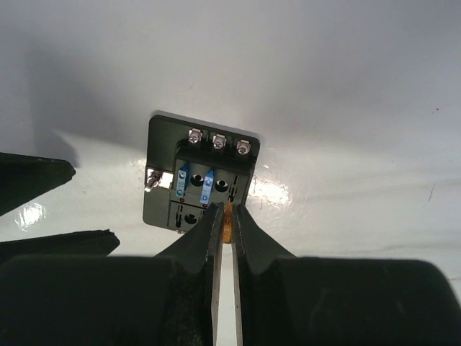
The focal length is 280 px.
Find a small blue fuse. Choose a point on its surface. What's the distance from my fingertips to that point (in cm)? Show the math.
Where the fingertips would meet: at (221, 209), depth: about 14.9 cm
Small blue fuse: at (209, 179), depth: about 16.4 cm
Ahead = object depth - fingertip depth = 16.4 - 14.9 = 1.5 cm
Right of the fingertips: about -0.8 cm
Down from the fingertips: about -1.5 cm
Distance = sqrt(ahead^2 + right^2 + down^2) = sqrt(1.5^2 + (-0.8)^2 + (-1.5)^2) = 2.3 cm
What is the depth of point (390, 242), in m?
0.205
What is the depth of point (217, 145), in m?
0.176
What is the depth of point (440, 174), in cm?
17.6
